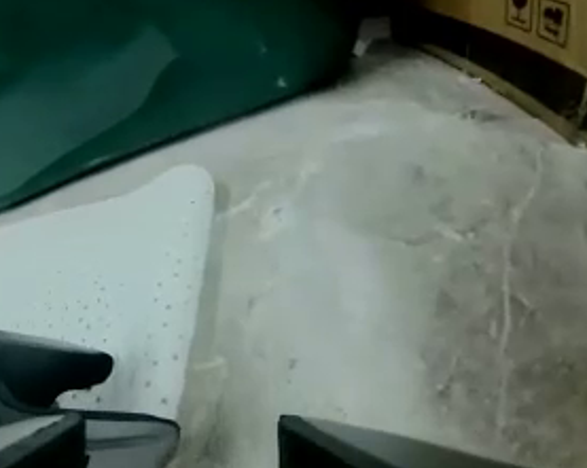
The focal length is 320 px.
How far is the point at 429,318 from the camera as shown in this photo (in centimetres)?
21.3

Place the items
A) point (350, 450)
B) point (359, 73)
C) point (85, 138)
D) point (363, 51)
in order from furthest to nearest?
point (363, 51) → point (359, 73) → point (85, 138) → point (350, 450)

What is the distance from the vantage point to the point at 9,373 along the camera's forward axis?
119 millimetres

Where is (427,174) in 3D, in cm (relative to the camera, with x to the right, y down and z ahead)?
(12.6, -5.5, 31.5)

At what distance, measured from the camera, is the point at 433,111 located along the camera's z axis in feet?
1.314

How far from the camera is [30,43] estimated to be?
25.7 cm

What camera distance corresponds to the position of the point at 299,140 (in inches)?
15.38

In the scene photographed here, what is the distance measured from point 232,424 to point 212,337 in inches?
2.52

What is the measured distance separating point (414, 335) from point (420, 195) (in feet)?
0.444

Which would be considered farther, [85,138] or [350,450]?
[85,138]

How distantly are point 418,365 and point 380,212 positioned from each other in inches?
5.25

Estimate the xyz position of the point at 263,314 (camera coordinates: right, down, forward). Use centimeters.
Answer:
(-1.9, 5.7, 22.7)

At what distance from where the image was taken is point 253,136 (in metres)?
0.416

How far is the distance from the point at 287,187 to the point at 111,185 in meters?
0.249

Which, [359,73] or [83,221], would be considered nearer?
[83,221]

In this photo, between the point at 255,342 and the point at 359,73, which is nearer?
the point at 255,342

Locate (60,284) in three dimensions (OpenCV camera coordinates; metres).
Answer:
(-0.229, 0.049, 0.259)

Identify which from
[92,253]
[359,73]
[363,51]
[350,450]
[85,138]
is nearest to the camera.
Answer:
[350,450]

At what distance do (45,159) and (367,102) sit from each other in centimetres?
45.8

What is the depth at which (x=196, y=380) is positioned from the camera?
192 millimetres

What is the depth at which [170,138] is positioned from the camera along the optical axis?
45.5cm

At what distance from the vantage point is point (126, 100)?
0.361m

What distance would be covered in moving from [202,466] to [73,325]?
168mm
